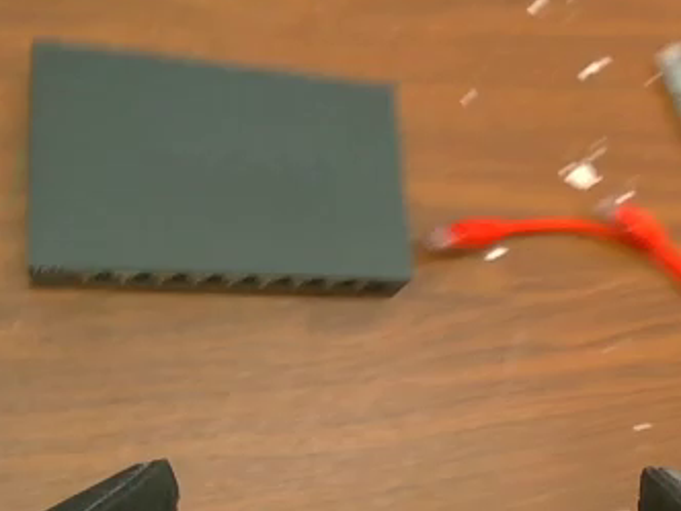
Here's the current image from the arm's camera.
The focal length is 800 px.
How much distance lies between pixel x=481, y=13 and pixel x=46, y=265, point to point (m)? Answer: 0.279
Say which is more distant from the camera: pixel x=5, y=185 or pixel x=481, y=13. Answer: pixel x=481, y=13
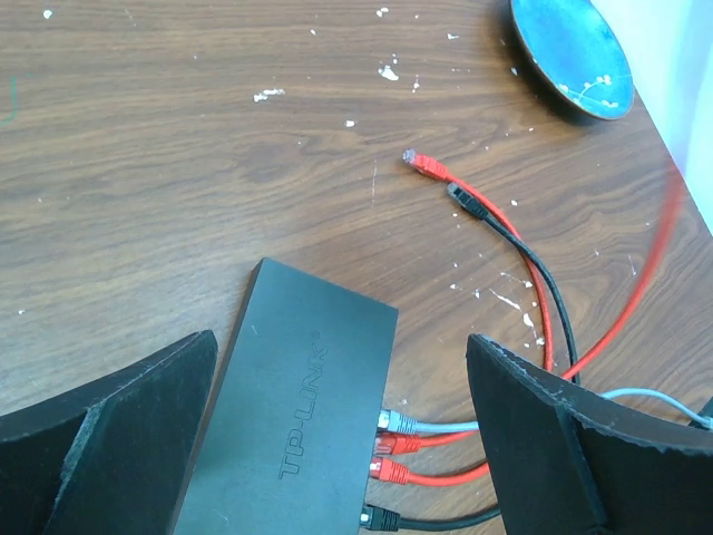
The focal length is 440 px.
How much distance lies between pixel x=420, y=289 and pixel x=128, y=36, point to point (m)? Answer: 0.274
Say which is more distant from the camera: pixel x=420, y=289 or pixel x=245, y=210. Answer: pixel x=420, y=289
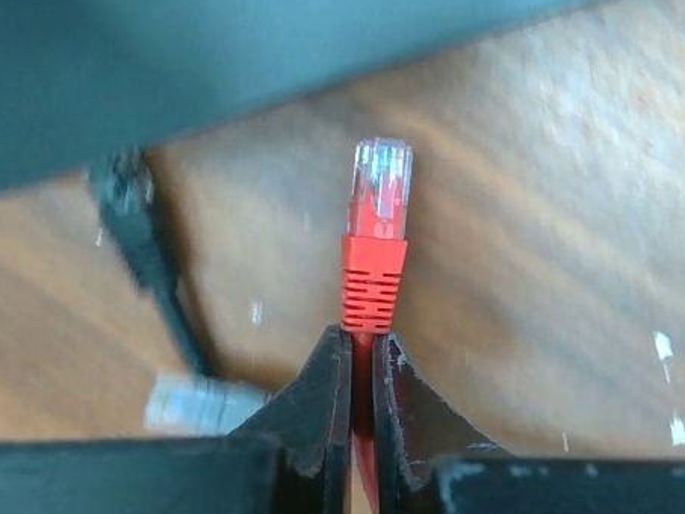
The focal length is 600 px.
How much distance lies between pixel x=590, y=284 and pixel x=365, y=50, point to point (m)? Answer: 0.080
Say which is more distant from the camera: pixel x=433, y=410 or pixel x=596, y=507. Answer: pixel x=433, y=410
